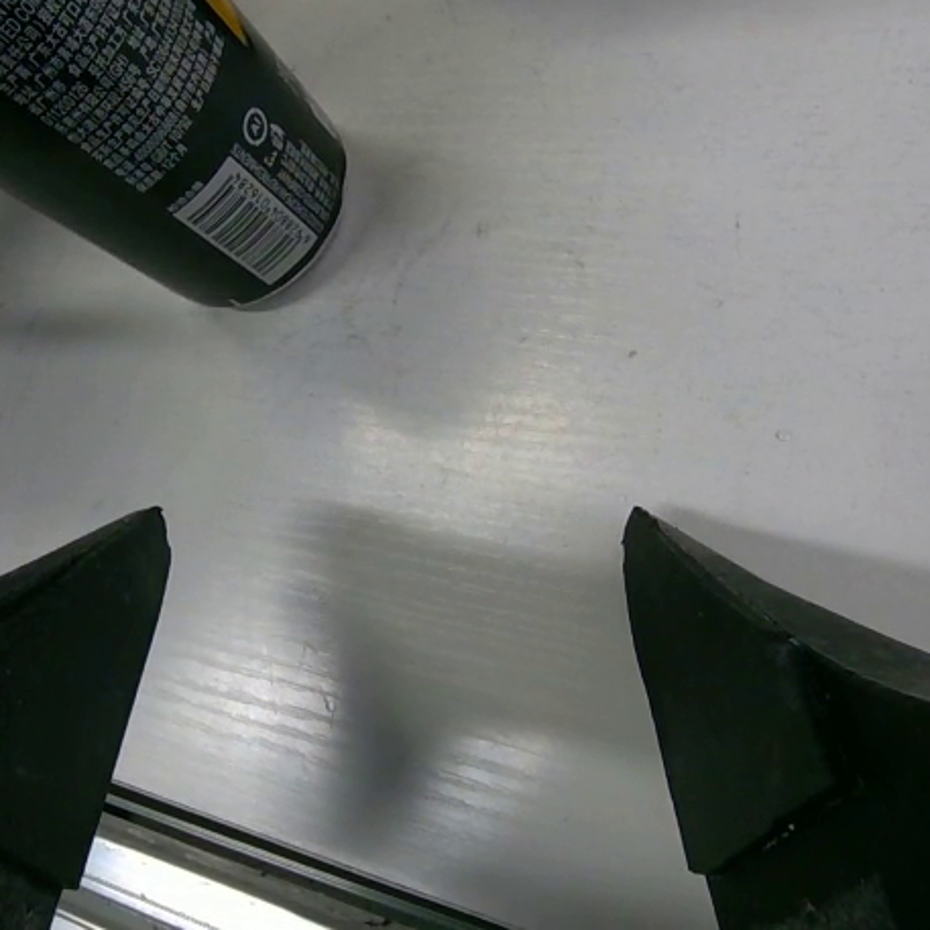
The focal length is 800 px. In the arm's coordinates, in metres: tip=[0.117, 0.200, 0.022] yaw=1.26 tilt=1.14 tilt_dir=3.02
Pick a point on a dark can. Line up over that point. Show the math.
Dark can: pixel (100, 84)
Spot straight below the gripper: (434, 546)
Gap right in the image: about -0.027 m
Gap up in the image: about 0.068 m
Image right, in the arm's axes = (cos(yaw), sin(yaw)) = (cos(1.26), sin(1.26)) = (0.306, 0.952)
Image up, in the arm's axes = (-sin(yaw), cos(yaw)) = (-0.952, 0.306)
Move = gap right * image right + gap up * image up = -0.027 * (0.306, 0.952) + 0.068 * (-0.952, 0.306) = (-0.073, -0.005) m
Target = tip + move = (0.117, 0.200) + (-0.073, -0.005) = (0.044, 0.195) m
Distance to move = sqrt((-0.073)^2 + (-0.005)^2) = 0.073 m
Lined up already (within 0.02 m)? 0.073 >= 0.02, so no
